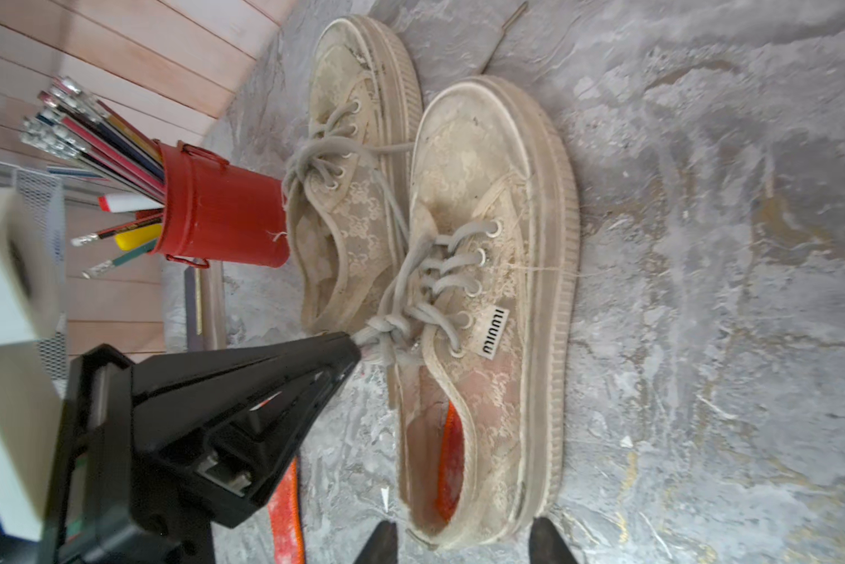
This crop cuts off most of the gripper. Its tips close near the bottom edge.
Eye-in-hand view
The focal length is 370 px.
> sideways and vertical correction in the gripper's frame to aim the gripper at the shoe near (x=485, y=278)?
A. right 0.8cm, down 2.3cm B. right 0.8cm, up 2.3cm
B.
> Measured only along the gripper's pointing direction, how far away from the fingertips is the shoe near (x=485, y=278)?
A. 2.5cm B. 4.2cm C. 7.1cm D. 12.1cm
D.
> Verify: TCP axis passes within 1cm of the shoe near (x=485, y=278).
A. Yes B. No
B.
